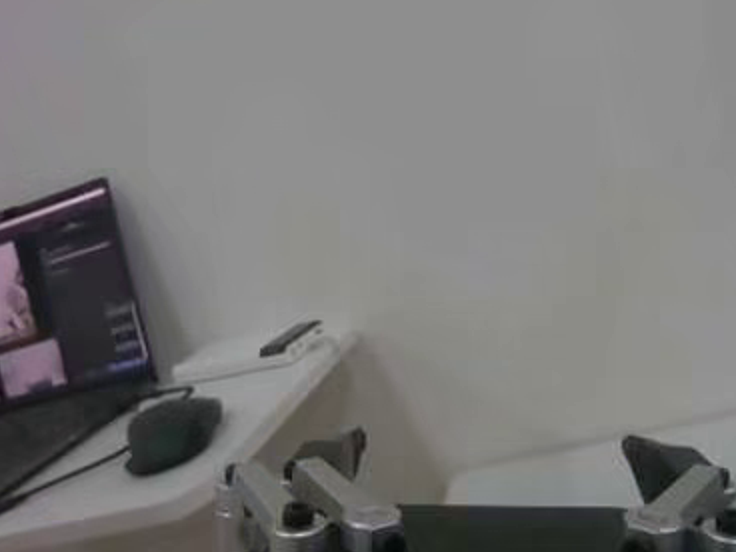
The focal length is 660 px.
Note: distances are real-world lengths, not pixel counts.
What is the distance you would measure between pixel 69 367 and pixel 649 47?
0.77 meters

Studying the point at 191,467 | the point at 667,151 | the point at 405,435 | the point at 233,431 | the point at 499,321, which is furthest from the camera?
the point at 405,435

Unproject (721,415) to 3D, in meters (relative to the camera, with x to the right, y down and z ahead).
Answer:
(0.381, 0.150, 0.661)

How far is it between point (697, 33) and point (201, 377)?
24.88 inches

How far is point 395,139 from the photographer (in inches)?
28.37

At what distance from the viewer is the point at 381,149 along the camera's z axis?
2.388 ft

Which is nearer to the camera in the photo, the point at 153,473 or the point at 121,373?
the point at 153,473

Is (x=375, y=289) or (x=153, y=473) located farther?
(x=375, y=289)

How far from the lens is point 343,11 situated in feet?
2.33

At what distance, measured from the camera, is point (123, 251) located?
0.84 m

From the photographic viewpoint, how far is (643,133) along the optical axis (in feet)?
2.08

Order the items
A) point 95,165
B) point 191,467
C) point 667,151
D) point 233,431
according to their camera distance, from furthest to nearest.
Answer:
point 95,165
point 667,151
point 233,431
point 191,467

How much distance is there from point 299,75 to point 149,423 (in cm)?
39.6

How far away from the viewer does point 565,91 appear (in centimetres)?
65.1

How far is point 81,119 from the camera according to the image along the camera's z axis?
84.2cm

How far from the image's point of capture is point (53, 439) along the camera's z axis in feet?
2.36

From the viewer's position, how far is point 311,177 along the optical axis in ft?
2.50

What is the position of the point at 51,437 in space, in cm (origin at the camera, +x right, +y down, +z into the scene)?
(-31.8, 16.4, 72.3)

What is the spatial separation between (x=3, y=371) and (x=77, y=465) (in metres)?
0.35

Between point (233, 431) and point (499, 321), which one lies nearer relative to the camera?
point (233, 431)

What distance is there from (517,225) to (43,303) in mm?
596

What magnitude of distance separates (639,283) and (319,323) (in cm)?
36.1

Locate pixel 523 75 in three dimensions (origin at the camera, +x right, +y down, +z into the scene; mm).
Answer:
(160, -207, 662)
